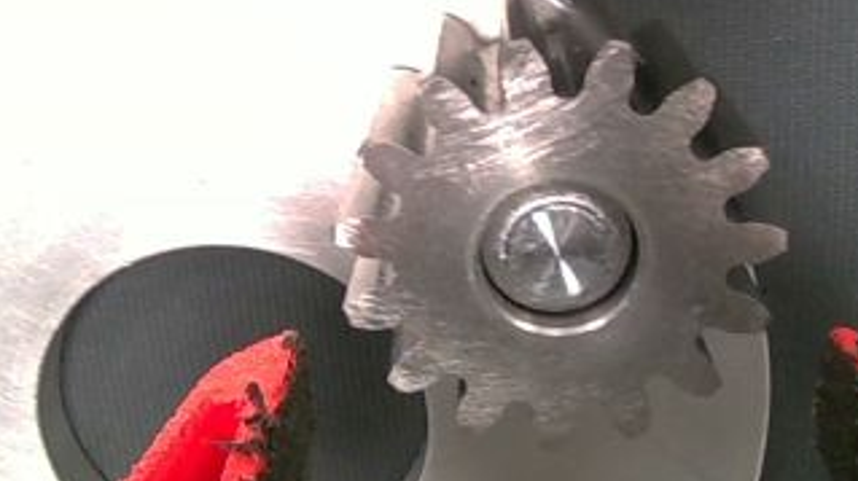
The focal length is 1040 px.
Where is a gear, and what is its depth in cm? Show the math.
Position in the image: (552, 377)
Opposite edges: (349, 214), (772, 256)
Apparent size = sqrt((772 - 349)^2 + (256 - 214)^2) = 425 px
Physical size: about 3.8 cm
Depth = focal length * physical size / apparent size = 1040 * 3.8 / 425 = 9.3 cm
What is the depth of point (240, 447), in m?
0.08
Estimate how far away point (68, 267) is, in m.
0.13
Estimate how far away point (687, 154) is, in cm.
9.1
